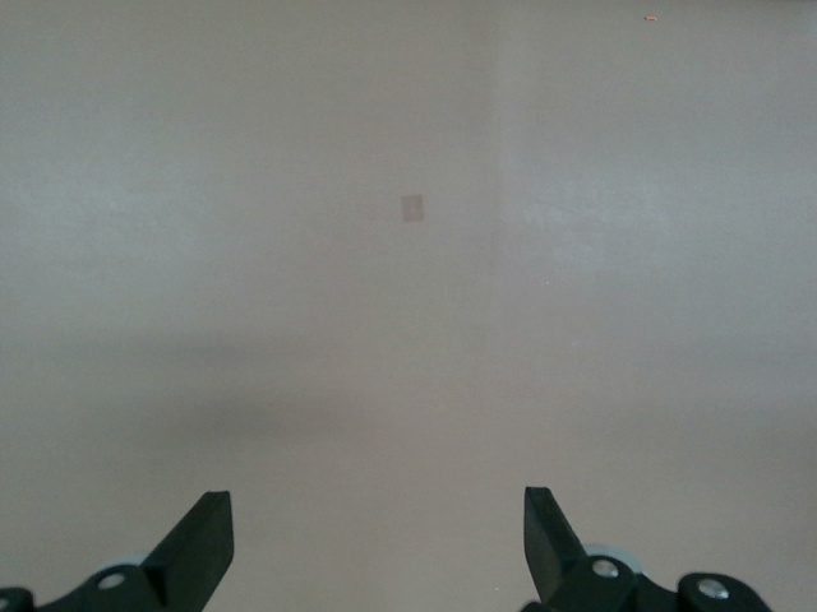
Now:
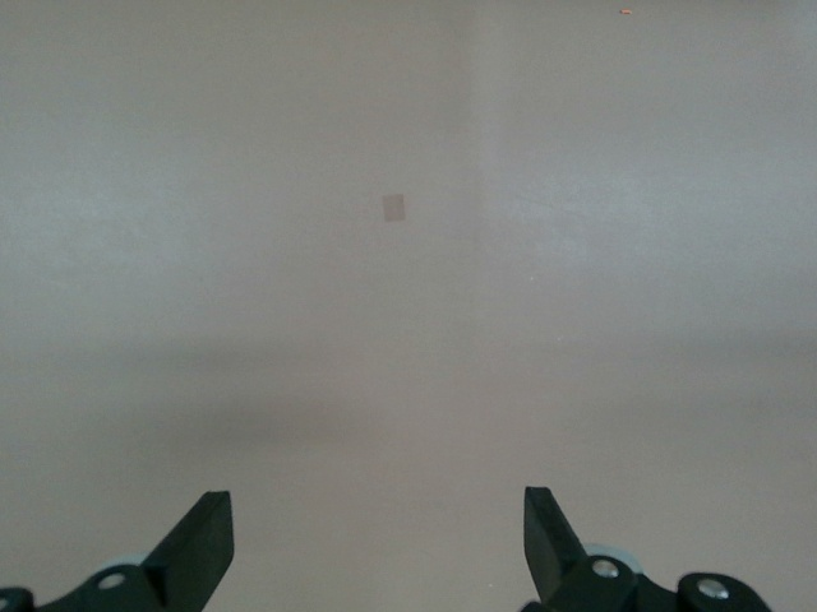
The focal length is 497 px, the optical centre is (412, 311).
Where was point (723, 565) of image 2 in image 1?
[726, 567]
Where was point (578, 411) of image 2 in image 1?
[590, 416]
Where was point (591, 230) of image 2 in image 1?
[609, 236]
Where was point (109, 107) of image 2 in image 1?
[129, 99]
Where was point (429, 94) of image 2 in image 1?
[451, 95]
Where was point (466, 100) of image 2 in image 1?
[488, 102]
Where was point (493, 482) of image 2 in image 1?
[502, 484]
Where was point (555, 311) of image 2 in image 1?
[570, 316]
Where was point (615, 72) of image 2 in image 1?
[638, 78]
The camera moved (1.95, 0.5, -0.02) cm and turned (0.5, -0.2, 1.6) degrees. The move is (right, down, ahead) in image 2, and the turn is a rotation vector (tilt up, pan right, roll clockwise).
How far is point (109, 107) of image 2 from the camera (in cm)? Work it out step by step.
In image 1: (129, 99)
Lens distortion: small
With the camera's turn undone = (129, 99) rotated by (-0.5, 0.2, -1.6) degrees = (127, 112)
Shift in x = 127 - 109 = 18 px
Pixels from centre = 127 - 412 = -285 px
Depth = (focal length * move right - pixels from centre * move ahead) / shift = (497 * 1.95 - (-285) * (-0.02)) / 18 = (969.15 - 5.7) / 18 = 963.45 / 18 = 53.5 cm
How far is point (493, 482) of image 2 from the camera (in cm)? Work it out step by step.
In image 1: (502, 484)
Lens distortion: small
With the camera's turn undone = (502, 484) rotated by (-0.5, 0.2, -1.6) degrees = (509, 486)
Shift in x = 509 - 493 = 16 px
Pixels from centre = 509 - 412 = 97 px
Depth = (focal length * move right - pixels from centre * move ahead) / shift = (497 * 1.95 - 97 * (-0.02)) / 16 = (969.15 - (-1.94)) / 16 = 971.09 / 16 = 60.7 cm
